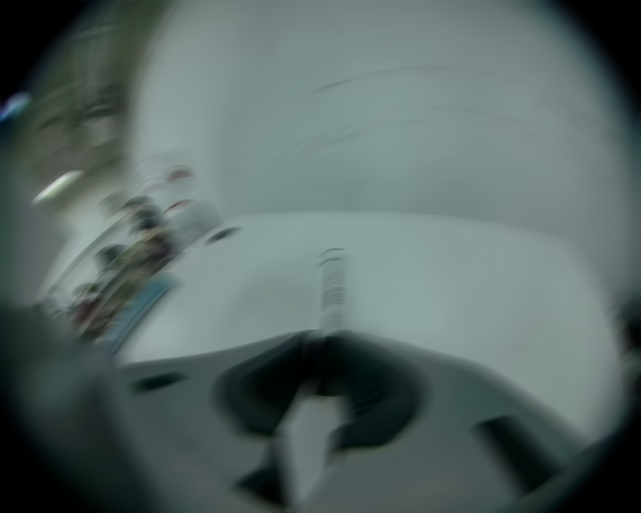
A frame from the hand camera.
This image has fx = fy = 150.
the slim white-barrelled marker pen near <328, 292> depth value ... 14 cm
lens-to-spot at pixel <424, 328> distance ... 10 cm
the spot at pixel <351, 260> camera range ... 19 cm
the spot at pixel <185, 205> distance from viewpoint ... 89 cm
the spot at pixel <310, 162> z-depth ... 45 cm
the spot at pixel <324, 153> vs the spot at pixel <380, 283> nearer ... the spot at pixel <380, 283>
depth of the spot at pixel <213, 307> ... 17 cm
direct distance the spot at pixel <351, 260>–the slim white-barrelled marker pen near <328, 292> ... 7 cm
